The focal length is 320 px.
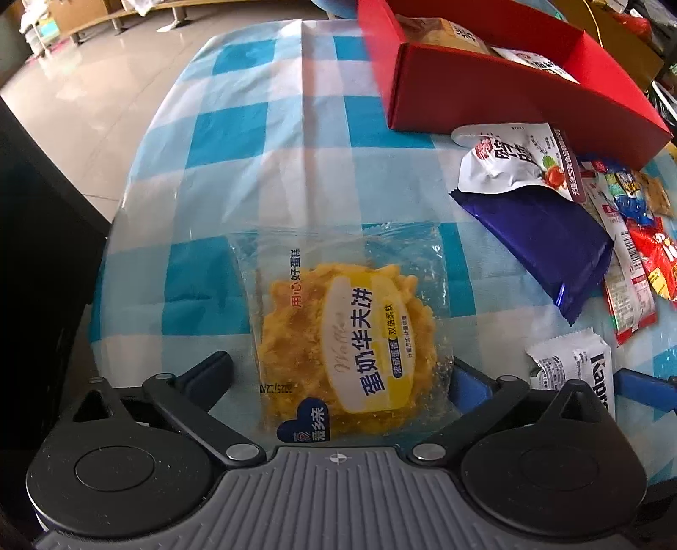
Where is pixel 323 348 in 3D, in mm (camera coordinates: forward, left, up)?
(119, 6, -24)

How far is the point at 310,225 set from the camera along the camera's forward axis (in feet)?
0.552

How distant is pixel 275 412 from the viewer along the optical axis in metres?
0.117

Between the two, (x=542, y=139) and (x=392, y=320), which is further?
(x=542, y=139)

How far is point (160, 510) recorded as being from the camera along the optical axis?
0.040 meters

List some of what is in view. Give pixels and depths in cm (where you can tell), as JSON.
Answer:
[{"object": "red box", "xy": [486, 84], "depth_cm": 14.9}, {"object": "blue-and-white clothed table", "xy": [254, 148], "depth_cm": 18.7}, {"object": "clear-wrapped yellow waffle packet", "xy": [347, 338]}]

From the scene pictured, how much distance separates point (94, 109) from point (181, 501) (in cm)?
102.7

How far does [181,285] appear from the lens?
16.1cm

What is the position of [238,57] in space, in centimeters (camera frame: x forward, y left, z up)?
(22.6, 9.3, 21.1)

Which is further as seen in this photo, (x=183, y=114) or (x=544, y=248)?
(x=183, y=114)

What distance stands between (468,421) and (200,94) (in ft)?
0.923

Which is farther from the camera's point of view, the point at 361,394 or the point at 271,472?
the point at 361,394

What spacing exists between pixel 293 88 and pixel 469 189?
0.148 metres

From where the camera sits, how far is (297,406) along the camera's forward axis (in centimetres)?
11.6

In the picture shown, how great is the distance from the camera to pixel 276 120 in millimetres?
194

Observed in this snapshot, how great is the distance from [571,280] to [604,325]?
0.180ft

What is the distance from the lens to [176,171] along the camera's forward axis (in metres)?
0.186

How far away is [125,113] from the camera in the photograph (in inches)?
22.57
